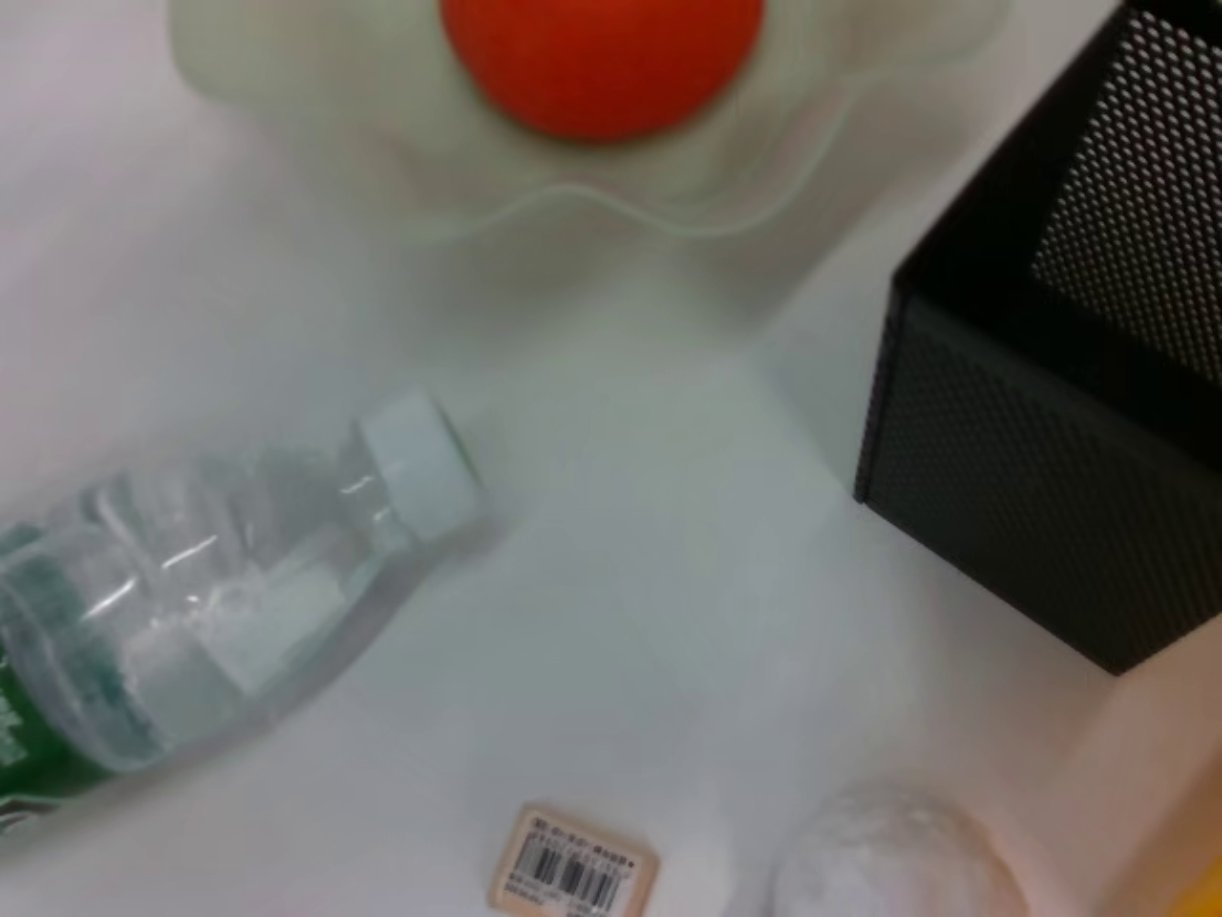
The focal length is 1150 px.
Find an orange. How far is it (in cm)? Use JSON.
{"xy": [600, 60], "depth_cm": 28.6}
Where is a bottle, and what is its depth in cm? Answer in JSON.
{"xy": [210, 614], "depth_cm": 25.5}
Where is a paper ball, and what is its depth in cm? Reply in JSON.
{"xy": [898, 860], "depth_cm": 24.8}
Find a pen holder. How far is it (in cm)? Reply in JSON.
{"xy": [1070, 438], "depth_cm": 18.0}
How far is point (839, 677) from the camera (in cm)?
26.3
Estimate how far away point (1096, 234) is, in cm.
25.0
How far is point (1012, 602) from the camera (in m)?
0.261
